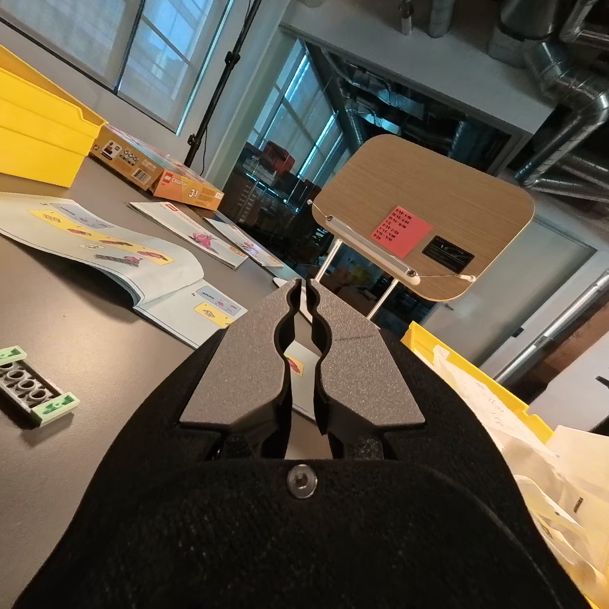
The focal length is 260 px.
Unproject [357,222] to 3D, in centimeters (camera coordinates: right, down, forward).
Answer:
(10.3, -16.0, 49.8)

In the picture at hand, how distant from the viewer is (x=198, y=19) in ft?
8.709

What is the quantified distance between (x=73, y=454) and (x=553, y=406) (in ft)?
11.563

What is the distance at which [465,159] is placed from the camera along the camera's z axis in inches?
148.36

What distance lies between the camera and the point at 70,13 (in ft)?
6.579

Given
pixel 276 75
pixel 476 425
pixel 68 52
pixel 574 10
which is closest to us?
pixel 476 425

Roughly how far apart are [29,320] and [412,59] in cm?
351.2

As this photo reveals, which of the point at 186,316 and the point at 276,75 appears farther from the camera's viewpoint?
the point at 276,75

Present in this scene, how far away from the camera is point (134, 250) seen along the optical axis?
0.267 m

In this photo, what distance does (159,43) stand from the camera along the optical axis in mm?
2535

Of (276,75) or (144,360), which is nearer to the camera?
(144,360)

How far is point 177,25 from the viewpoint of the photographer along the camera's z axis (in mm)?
2552

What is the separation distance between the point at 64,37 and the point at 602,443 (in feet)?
11.987

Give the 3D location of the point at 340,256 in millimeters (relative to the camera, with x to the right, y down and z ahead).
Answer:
(670, -887, 4717)

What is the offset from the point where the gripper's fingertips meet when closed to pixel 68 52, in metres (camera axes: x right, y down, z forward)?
(-1.955, -2.074, 1.966)

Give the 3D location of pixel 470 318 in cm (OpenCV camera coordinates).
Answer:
(239.0, 19.8, 367.1)

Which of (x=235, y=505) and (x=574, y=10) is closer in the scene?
(x=235, y=505)

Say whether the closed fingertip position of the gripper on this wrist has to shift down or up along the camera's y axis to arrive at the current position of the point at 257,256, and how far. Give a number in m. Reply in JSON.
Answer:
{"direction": "up", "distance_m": 0.102}

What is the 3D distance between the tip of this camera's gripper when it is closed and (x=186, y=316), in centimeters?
16.1

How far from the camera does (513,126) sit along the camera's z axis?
88.22 inches

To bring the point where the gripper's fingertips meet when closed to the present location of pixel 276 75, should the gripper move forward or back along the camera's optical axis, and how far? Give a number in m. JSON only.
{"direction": "forward", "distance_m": 3.106}

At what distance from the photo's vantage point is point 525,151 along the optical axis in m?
2.711

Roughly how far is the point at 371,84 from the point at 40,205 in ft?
14.334

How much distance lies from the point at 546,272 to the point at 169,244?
14.593 feet

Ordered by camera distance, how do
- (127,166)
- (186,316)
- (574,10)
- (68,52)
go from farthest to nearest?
(68,52) > (574,10) > (127,166) > (186,316)

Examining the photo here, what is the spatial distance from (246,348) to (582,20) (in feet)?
10.081

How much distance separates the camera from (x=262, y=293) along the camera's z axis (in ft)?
1.440
